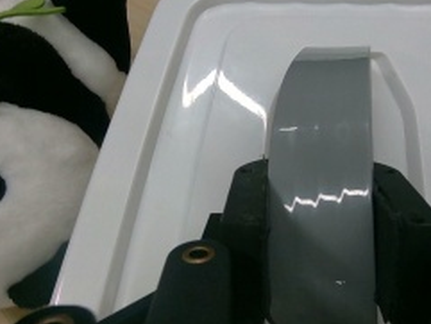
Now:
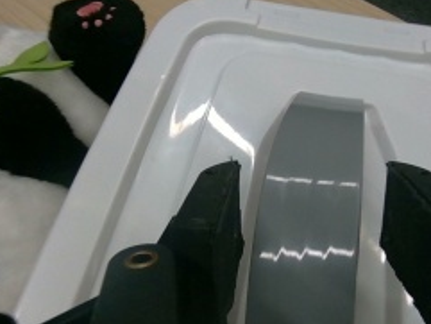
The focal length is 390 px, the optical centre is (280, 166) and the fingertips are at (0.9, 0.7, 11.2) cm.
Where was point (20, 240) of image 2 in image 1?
[25, 156]
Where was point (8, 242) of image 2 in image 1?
[15, 157]
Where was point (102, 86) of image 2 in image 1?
[96, 33]
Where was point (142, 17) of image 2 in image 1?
out of view
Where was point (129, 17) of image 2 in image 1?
out of view
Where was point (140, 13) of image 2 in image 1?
out of view
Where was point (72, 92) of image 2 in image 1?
[69, 37]
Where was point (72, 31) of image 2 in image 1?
out of view
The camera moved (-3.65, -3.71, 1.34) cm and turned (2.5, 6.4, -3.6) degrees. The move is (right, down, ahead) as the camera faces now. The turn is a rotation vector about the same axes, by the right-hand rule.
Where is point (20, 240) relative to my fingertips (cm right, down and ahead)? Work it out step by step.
Match in image 1: (25, 156)
Lens distortion: small
With the camera's turn undone = (25, 156) rotated by (-2.5, -6.4, 3.6) degrees = (-41, 154)
Shift in y = 154 - 240 = -86 px
Pixels from centre = 154 - 166 = -12 px
Depth = (focal length · move down - pixels from centre · move ahead) / shift = (390 · (-3.71) - (-12) · 1.34) / (-86) = (-1446.9 - (-16.08)) / (-86) = -1430.82 / (-86) = 16.6 cm
Right of the camera = (x - centre x) · depth / focal length = (20 - 280) · 16.6 / 390 = -11.1 cm
Down from the camera = (y - centre y) · depth / focal length = (240 - 166) · 16.6 / 390 = 3.1 cm
From the fingertips = (right, down, depth) - fingertips = (-11.1, 3.1, 16.6) - (0.9, 0.7, 11.2) = (-12.0, 2.4, 5.4) cm
Between the fingers? no
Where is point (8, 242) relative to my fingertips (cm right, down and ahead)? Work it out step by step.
Match in image 1: (15, 157)
Lens distortion: small
With the camera's turn undone = (15, 157) rotated by (-2.5, -6.4, 3.6) degrees = (-53, 154)
Shift in y = 154 - 242 = -88 px
Pixels from centre = 154 - 166 = -12 px
Depth = (focal length · move down - pixels from centre · move ahead) / shift = (390 · (-3.71) - (-12) · 1.34) / (-88) = (-1446.9 - (-16.08)) / (-88) = -1430.82 / (-88) = 16.3 cm
Right of the camera = (x - centre x) · depth / focal length = (8 - 280) · 16.3 / 390 = -11.4 cm
Down from the camera = (y - centre y) · depth / focal length = (242 - 166) · 16.3 / 390 = 3.2 cm
From the fingertips = (right, down, depth) - fingertips = (-11.4, 3.2, 16.3) - (0.9, 0.7, 11.2) = (-12.3, 2.5, 5.1) cm
Between the fingers? no
